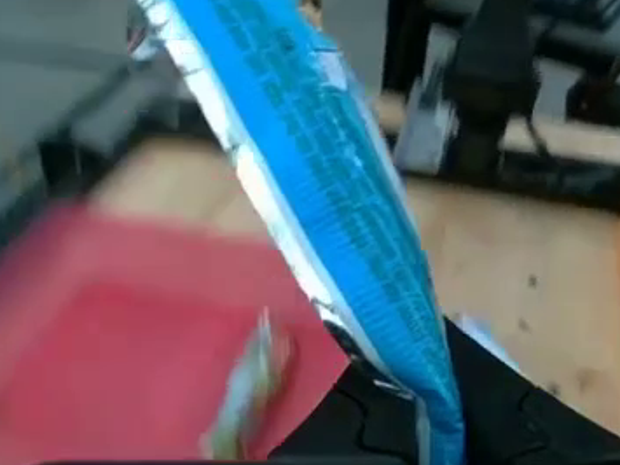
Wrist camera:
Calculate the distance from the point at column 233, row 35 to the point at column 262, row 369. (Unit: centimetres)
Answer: 32.5cm
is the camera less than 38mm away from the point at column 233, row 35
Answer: no
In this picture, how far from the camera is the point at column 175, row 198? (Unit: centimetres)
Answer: 57.5cm
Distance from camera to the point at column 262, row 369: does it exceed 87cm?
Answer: no
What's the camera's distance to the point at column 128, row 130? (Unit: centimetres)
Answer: 63.8cm
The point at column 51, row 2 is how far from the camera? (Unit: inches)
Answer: 134.3in
